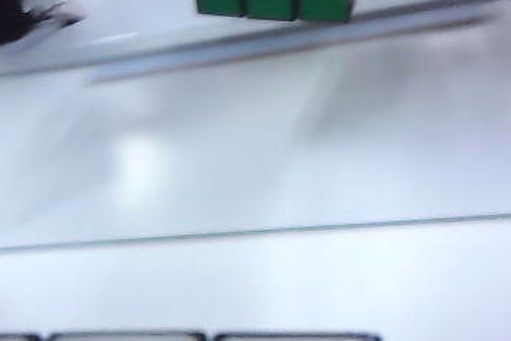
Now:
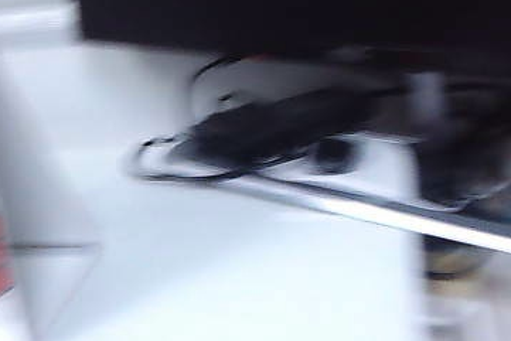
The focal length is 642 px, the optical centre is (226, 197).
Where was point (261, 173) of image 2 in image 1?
out of view
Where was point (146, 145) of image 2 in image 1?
out of view
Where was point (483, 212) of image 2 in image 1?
out of view
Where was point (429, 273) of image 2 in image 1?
out of view
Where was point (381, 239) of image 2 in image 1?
out of view
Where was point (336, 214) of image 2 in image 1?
out of view
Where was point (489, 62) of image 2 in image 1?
out of view
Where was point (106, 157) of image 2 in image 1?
out of view
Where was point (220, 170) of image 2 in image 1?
out of view
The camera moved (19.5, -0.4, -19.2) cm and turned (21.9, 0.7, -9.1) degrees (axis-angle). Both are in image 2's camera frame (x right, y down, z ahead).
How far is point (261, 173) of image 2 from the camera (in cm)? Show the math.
Match in image 1: out of view, so can't triangulate
Depth ≈ 46.8 cm
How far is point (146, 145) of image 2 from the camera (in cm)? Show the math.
Match in image 1: out of view, so can't triangulate
Depth ≈ 57.9 cm
